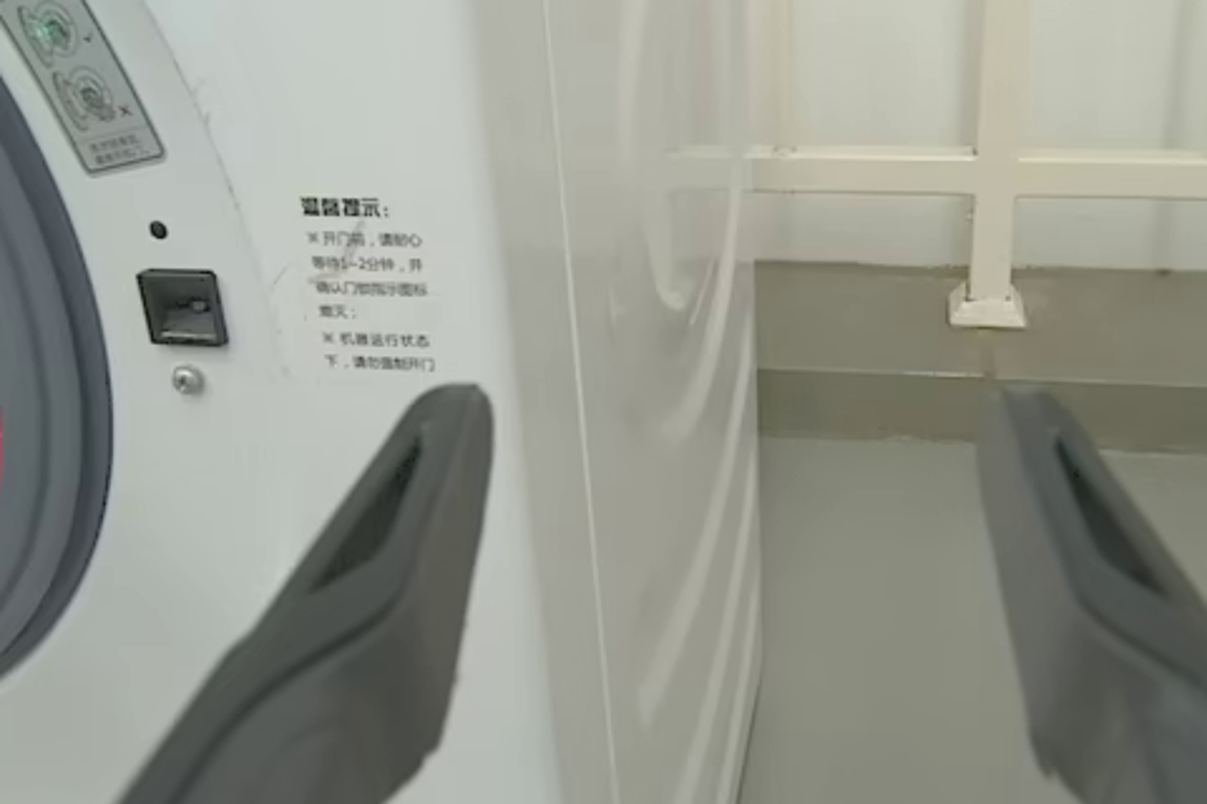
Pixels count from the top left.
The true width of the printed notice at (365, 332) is 3.3 cm.
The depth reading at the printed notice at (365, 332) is 30.9 cm.
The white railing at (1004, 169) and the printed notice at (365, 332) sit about 102.2 cm from each other.
